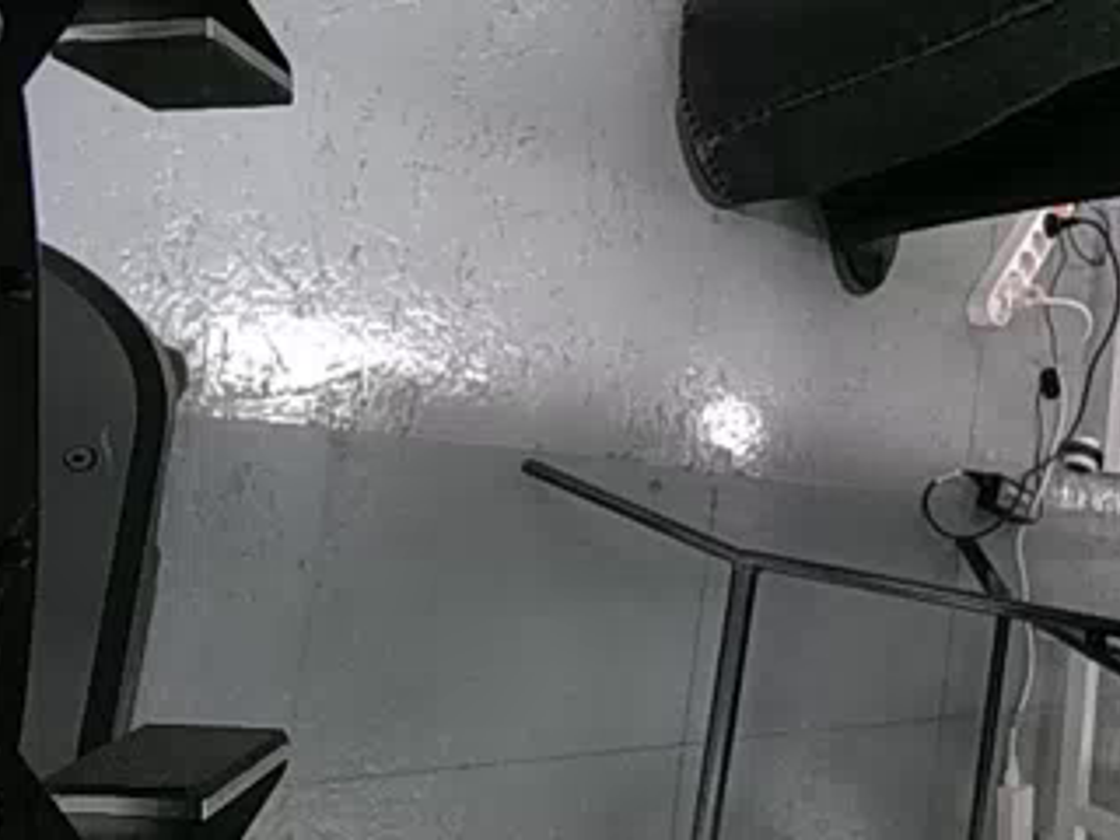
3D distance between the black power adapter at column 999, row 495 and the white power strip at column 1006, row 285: 29.2 cm
